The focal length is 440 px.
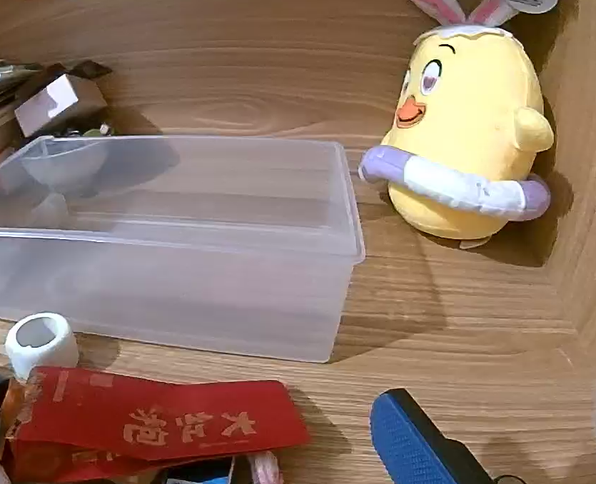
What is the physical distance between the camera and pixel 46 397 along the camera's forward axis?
0.152 metres

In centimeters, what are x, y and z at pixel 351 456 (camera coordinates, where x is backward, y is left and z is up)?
(-19.1, -3.0, -9.9)

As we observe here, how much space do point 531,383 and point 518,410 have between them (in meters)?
0.026

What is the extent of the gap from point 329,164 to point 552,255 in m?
0.205

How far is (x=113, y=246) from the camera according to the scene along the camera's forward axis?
7.95 inches

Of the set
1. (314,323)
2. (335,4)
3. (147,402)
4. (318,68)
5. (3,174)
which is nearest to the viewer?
(147,402)

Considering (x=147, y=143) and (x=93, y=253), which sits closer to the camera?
(x=93, y=253)

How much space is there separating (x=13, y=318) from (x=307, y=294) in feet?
0.622

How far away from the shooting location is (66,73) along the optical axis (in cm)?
37.0

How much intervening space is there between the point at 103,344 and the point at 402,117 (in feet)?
0.915

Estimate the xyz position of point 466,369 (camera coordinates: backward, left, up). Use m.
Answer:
(-0.245, -0.104, -0.072)

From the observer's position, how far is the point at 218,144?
0.335m

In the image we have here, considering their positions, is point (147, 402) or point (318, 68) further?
point (318, 68)

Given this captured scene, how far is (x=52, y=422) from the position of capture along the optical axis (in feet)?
0.463

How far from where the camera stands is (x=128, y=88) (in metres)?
0.434

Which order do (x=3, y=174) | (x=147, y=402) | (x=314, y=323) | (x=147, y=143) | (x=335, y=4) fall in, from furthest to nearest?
(x=335, y=4) → (x=147, y=143) → (x=3, y=174) → (x=314, y=323) → (x=147, y=402)

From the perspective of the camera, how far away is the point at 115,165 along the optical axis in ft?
1.129

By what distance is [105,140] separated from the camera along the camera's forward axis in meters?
0.331

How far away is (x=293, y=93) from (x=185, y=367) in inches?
12.10

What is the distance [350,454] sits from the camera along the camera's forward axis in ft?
0.630

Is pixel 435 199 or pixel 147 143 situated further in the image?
pixel 147 143

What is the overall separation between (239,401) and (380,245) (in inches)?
7.89

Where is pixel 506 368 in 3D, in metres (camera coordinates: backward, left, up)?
(-0.247, -0.134, -0.073)
